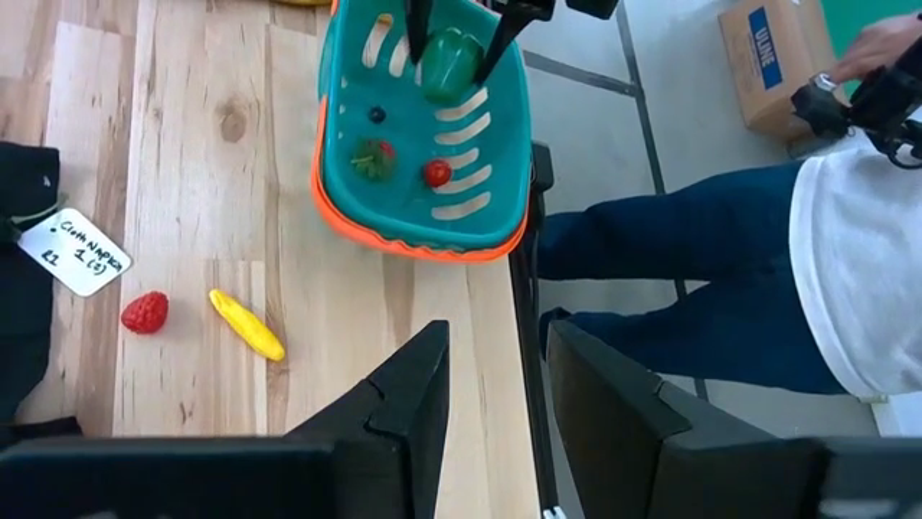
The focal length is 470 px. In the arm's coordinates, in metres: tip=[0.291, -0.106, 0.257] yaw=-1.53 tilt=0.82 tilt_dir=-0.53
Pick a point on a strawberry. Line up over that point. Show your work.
Strawberry: pixel (146, 312)
Spot straight below the gripper: (289, 392)
Error right in the image ≈ -0.095 m
Error up in the image ≈ 0.046 m
Image right, in the arm's axes = (cos(yaw), sin(yaw)) = (cos(-1.53), sin(-1.53)) = (0.041, -0.999)
Image up, in the arm's axes = (-sin(yaw), cos(yaw)) = (0.999, 0.041)
Move = error right × image right + error up × image up = -0.095 × (0.041, -0.999) + 0.046 × (0.999, 0.041) = (0.042, 0.097) m
Target = tip + move = (0.291, -0.106) + (0.042, 0.097) = (0.333, -0.009) m
Length of the move = √(0.042² + 0.097²) = 0.106 m
Lined up already (within 0.02 m)? 0.106 ≥ 0.02, so no
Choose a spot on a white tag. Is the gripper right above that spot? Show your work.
White tag: pixel (75, 253)
Spot straight below the gripper: (289, 392)
Error right in the image ≈ -0.140 m
Error up in the image ≈ 0.081 m
Image right, in the arm's axes = (cos(yaw), sin(yaw)) = (cos(-1.53), sin(-1.53)) = (0.041, -0.999)
Image up, in the arm's axes = (-sin(yaw), cos(yaw)) = (0.999, 0.041)
Move = error right × image right + error up × image up = -0.140 × (0.041, -0.999) + 0.081 × (0.999, 0.041) = (0.075, 0.143) m
Target = tip + move = (0.291, -0.106) + (0.075, 0.143) = (0.366, 0.037) m
Length of the move = √(0.075² + 0.143²) = 0.161 m
Lined up (within 0.02 m)? 0.161 ≥ 0.02, so no
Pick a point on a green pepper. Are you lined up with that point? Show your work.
Green pepper: pixel (451, 61)
Spot straight below the gripper: (289, 392)
Error right in the image ≈ 0.062 m
Error up in the image ≈ 0.222 m
Image right, in the arm's axes = (cos(yaw), sin(yaw)) = (cos(-1.53), sin(-1.53)) = (0.041, -0.999)
Image up, in the arm's axes = (-sin(yaw), cos(yaw)) = (0.999, 0.041)
Move = error right × image right + error up × image up = 0.062 × (0.041, -0.999) + 0.222 × (0.999, 0.041) = (0.224, -0.053) m
Target = tip + move = (0.291, -0.106) + (0.224, -0.053) = (0.515, -0.159) m
Length of the move = √(0.224² + (-0.053)²) = 0.230 m
Lined up (within 0.02 m)? 0.230 ≥ 0.02, so no
